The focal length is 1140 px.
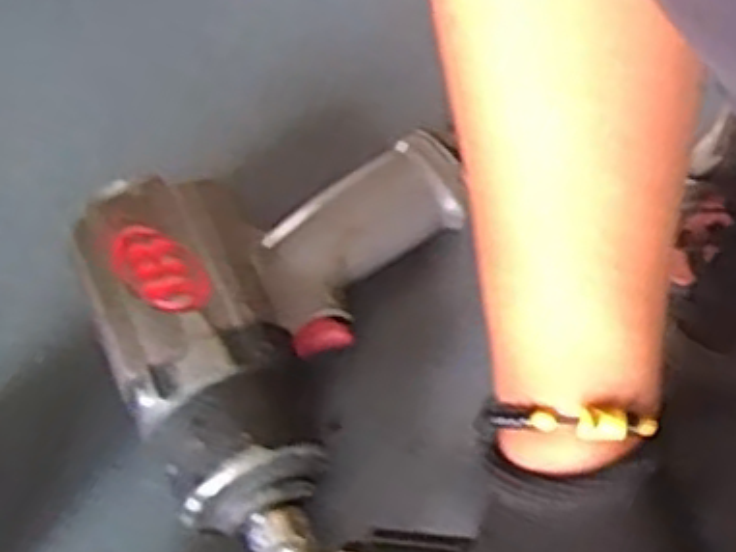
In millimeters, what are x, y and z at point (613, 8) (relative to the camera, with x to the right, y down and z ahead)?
(74, -81, 337)

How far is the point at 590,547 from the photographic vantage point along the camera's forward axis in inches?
13.83

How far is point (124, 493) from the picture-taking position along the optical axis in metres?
0.53

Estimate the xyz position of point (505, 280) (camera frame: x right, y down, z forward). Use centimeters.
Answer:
(4.5, 0.1, 37.0)

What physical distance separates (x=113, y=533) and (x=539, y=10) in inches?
12.03

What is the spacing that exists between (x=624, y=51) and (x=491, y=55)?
0.04 meters

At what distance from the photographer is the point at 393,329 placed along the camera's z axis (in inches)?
21.95

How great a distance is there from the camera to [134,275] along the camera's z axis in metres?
0.51

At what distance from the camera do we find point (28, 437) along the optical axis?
0.56 meters

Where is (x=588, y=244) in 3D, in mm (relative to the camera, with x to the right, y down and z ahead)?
(69, -10, 351)

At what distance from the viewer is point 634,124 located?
346 millimetres

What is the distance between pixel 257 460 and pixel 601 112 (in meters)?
0.21

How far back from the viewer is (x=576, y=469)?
0.36 meters

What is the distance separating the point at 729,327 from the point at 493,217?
167 millimetres

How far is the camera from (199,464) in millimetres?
472

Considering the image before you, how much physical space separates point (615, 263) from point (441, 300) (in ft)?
0.70

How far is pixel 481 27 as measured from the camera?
35.1 centimetres
